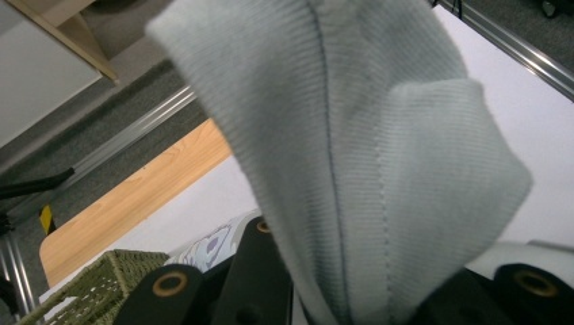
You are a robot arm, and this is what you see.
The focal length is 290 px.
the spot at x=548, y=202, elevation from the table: 0.0 centimetres
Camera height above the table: 41.7 centimetres
